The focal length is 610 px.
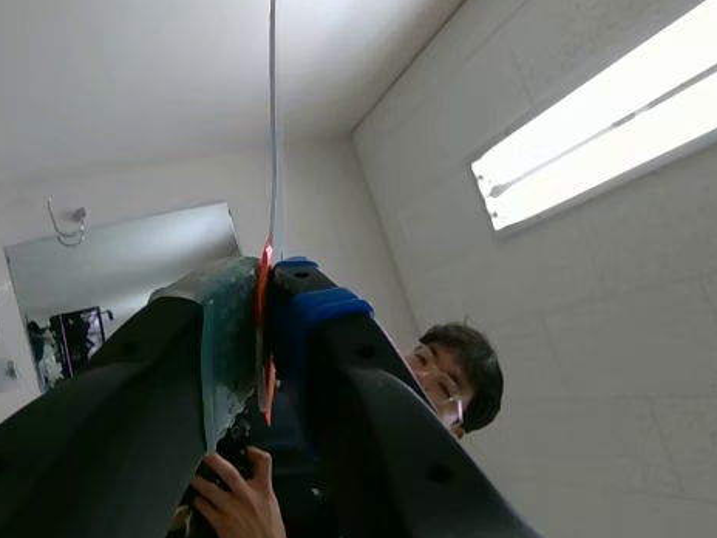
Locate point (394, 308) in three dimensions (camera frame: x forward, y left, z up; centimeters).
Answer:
(261.1, -15.2, -16.9)

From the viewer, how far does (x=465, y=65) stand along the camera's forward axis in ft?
6.271

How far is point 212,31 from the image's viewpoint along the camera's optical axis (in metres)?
1.617

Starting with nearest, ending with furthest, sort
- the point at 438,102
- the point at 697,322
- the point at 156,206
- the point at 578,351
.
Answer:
the point at 697,322, the point at 578,351, the point at 438,102, the point at 156,206

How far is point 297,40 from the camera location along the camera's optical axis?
1.789 meters

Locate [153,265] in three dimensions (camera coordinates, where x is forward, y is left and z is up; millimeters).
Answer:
(2417, 834, 15)

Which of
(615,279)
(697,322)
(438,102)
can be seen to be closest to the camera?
(697,322)

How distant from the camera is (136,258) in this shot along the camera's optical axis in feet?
7.823

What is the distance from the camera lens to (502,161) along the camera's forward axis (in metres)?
1.891

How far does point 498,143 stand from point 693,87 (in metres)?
0.613

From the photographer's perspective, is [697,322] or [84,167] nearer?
[697,322]

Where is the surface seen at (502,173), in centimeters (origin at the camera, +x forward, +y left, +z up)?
(190.7, -44.7, 29.6)

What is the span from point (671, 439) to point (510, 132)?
953 mm

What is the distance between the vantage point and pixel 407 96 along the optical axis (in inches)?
87.02

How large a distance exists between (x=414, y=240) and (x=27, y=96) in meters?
1.448

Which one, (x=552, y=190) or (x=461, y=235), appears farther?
(x=461, y=235)

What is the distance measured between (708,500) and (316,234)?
1.612m

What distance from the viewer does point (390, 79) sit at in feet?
7.372

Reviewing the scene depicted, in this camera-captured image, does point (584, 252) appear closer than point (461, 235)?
Yes

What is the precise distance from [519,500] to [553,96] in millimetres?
1476

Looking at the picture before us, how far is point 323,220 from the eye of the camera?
2.552 meters

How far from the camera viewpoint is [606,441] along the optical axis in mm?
1830

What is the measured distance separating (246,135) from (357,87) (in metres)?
0.465
